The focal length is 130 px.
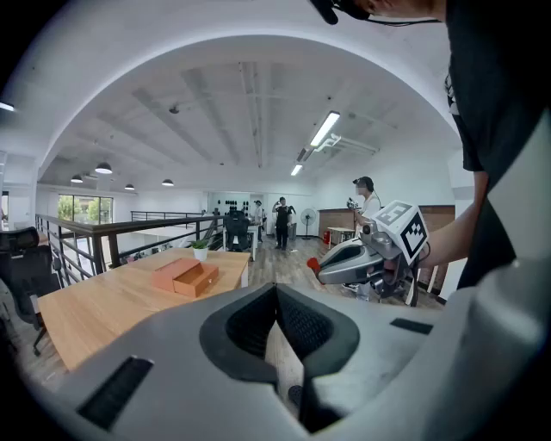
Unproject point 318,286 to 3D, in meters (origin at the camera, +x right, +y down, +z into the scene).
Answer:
(0.729, 1.110, 1.994)

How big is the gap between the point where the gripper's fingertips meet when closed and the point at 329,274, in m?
0.12

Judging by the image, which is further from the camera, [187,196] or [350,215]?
[187,196]

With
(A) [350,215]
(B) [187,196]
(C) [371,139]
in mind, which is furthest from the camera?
(B) [187,196]

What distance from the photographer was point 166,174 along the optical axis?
5118mm

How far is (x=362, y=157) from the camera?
3125 millimetres

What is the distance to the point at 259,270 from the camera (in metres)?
2.61

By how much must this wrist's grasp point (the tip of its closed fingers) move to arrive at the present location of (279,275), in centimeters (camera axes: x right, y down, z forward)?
(8.0, 101.3, 231.1)

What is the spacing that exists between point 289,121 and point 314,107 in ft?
2.65

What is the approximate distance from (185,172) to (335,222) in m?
6.98

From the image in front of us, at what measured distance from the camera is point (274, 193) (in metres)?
5.94

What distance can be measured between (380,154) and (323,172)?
3.16 meters

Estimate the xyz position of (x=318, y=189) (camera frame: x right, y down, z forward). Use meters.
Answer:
(2.089, -1.458, 5.886)

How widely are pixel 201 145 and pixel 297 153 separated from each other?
3.77 meters

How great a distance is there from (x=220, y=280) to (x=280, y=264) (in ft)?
7.98

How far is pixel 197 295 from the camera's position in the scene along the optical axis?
0.48m

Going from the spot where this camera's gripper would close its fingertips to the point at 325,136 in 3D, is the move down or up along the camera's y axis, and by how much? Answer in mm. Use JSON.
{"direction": "up", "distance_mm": 2094}

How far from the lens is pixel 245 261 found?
98.2 centimetres

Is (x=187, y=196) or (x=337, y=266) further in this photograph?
(x=187, y=196)

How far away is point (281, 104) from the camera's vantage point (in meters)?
2.33

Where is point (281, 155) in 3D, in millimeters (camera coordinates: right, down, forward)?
(252, -2635, 4914)

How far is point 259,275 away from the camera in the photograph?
241.4cm

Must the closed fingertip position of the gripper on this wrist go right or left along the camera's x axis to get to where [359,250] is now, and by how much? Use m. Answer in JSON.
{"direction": "right", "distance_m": 0.146}

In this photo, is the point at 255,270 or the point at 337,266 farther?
the point at 255,270

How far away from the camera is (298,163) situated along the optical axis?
424.5 centimetres

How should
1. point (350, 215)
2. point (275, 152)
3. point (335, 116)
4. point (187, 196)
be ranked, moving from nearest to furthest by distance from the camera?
point (335, 116)
point (350, 215)
point (275, 152)
point (187, 196)

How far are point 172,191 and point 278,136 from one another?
17.630 ft
